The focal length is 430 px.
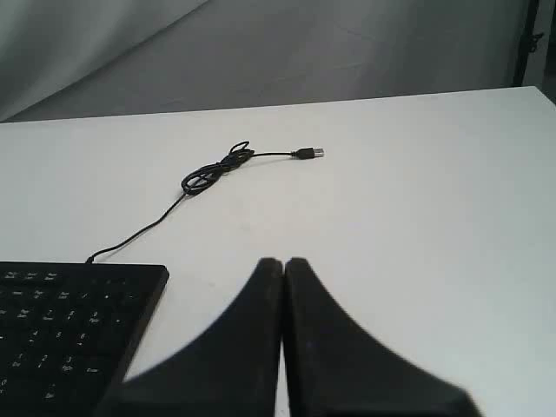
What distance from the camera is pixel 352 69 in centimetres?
104.9

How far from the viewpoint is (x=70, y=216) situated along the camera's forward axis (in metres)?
0.481

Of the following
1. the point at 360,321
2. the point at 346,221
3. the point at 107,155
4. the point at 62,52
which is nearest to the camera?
the point at 360,321

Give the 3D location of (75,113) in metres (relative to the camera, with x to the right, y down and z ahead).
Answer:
(-0.538, -0.207, 1.147)

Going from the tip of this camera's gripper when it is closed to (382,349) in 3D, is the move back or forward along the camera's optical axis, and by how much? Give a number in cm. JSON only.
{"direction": "back", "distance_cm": 4.9}

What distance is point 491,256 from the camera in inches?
14.33

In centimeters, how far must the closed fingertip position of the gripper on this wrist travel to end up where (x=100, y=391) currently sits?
21.5

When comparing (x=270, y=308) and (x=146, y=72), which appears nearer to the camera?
(x=270, y=308)

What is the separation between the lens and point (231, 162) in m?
0.528

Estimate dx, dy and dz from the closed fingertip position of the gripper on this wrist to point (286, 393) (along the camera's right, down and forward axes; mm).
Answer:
(4, 97, 158)

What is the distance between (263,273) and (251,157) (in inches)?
17.60

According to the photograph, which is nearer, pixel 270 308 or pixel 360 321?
pixel 270 308

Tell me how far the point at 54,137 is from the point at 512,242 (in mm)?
633

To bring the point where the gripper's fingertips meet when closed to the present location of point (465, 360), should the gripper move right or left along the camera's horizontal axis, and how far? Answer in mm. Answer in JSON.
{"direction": "right", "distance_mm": 124}

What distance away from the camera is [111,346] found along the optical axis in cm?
30.3

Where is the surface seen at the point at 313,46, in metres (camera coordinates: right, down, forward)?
(0.085, -0.346, 1.028)

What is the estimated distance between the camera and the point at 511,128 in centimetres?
53.9

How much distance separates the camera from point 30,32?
1010mm

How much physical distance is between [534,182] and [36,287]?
1.572 feet

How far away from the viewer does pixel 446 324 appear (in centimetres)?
31.3

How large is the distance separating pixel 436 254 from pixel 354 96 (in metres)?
0.772

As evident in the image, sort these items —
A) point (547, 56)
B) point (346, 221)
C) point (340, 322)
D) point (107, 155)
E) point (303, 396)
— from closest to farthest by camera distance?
point (303, 396) < point (340, 322) < point (346, 221) < point (107, 155) < point (547, 56)

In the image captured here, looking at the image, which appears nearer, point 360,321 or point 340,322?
point 340,322

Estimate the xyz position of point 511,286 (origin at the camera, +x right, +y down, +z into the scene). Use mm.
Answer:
(181, 74, 336)

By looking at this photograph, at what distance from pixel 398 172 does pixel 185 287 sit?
0.264m

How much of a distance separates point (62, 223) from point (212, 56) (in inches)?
27.33

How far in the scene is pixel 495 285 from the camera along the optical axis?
0.338m
